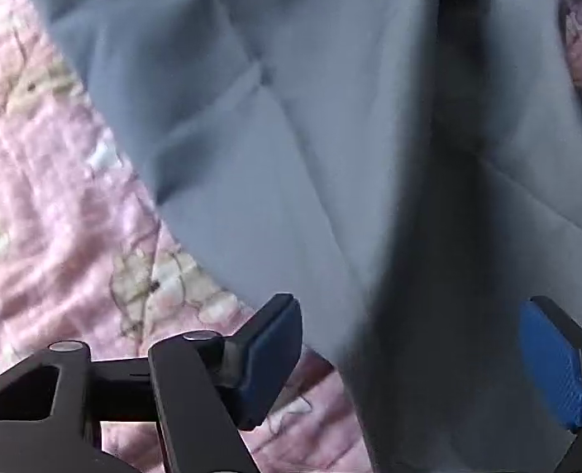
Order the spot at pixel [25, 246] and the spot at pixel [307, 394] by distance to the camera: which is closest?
The spot at pixel [307, 394].
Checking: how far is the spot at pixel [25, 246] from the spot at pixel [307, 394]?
Approximately 6.1 inches.
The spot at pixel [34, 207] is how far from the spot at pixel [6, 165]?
Approximately 1.5 inches.
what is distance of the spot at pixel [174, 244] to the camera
Approximately 11.0 inches.
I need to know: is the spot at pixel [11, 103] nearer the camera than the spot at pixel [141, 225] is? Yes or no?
No.
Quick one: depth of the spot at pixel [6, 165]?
Approximately 12.4 inches.
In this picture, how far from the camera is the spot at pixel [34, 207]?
Approximately 11.8 inches.
